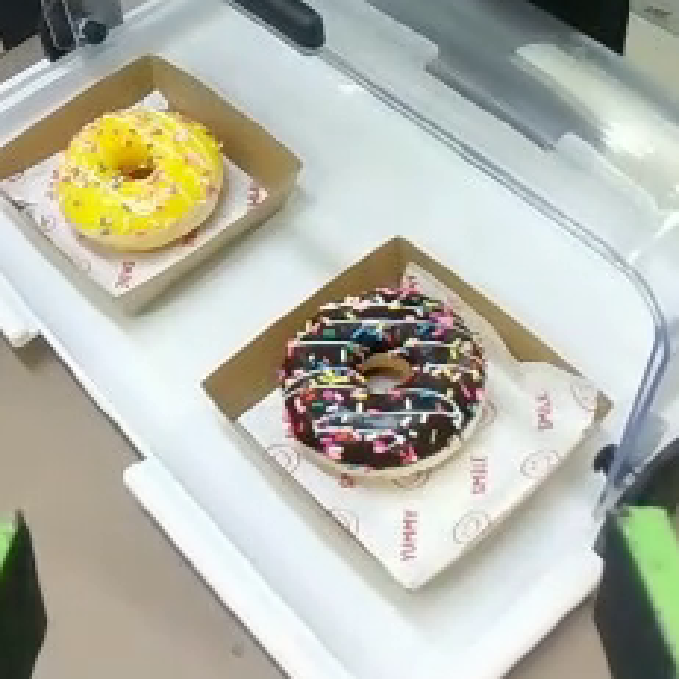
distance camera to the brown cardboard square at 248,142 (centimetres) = 59.1
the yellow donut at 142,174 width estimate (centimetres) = 9.1
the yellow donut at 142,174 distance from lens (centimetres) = 59.1
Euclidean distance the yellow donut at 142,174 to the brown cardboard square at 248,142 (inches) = 2.4
